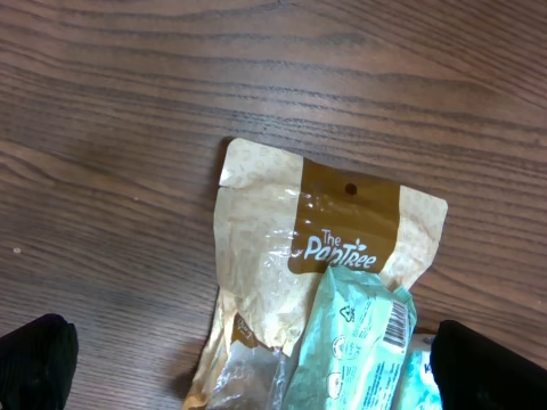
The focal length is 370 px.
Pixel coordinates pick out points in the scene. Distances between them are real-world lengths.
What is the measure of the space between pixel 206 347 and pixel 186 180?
4.36 inches

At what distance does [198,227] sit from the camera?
22.4 centimetres

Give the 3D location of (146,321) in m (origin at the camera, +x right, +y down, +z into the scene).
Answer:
(-0.081, 0.074, 0.231)

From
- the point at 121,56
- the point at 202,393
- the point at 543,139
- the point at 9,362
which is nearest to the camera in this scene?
the point at 9,362

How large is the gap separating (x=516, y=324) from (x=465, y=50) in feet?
0.665

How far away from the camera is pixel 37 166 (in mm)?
199

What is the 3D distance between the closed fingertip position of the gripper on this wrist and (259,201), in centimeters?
10.8

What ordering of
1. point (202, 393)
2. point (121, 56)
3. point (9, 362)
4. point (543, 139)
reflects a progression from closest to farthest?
point (9, 362) < point (121, 56) < point (202, 393) < point (543, 139)

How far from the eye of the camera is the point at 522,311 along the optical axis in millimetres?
285

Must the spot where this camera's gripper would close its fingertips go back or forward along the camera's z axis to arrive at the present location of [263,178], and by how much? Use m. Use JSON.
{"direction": "forward", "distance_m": 0.105}

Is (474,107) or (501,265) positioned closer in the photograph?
(474,107)

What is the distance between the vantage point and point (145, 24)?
196 mm

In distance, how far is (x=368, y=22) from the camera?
0.717 feet

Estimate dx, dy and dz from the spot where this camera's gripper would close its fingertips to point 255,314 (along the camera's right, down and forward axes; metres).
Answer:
(-0.003, 0.026, 0.105)

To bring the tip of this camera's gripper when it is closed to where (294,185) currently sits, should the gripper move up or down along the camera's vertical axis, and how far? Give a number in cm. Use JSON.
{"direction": "up", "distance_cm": 4.5}

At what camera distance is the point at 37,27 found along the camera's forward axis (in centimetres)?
18.6

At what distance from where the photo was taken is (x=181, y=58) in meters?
0.203

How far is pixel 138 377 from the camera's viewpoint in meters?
0.238

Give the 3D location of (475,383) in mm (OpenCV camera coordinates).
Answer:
(43, 38, 81)

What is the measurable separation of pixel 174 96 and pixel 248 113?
1.70 inches

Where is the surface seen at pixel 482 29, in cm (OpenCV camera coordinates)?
(12.8, -10.8, 23.3)

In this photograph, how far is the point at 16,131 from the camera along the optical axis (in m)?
0.194

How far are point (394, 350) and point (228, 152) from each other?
0.148 metres

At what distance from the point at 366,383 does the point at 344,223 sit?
0.092 metres

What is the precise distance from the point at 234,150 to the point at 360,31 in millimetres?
104

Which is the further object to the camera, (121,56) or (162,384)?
(162,384)

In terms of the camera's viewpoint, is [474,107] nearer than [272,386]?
No
